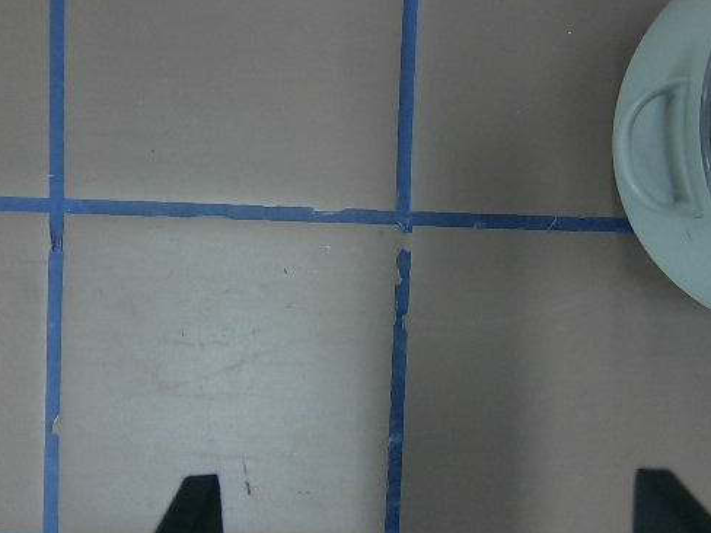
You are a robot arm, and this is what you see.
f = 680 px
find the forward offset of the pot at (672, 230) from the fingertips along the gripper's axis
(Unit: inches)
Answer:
9.0 in.
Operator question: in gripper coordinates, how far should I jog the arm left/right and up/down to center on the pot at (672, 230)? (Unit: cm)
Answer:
15.7 cm to the right, 4.1 cm up.
